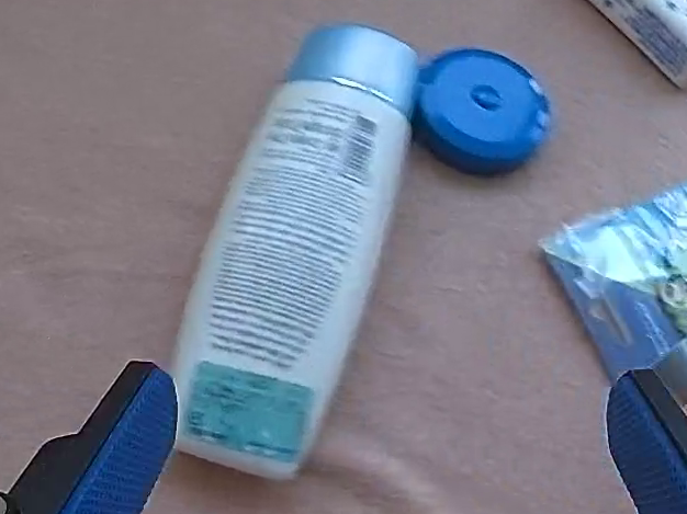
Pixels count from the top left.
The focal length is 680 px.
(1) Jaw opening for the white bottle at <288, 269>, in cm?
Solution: about 4.5 cm
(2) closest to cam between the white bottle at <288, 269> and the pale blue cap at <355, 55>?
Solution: the white bottle
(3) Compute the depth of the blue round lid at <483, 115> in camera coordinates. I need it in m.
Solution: about 0.232 m
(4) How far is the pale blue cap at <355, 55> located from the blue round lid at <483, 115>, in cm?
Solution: about 5.0 cm
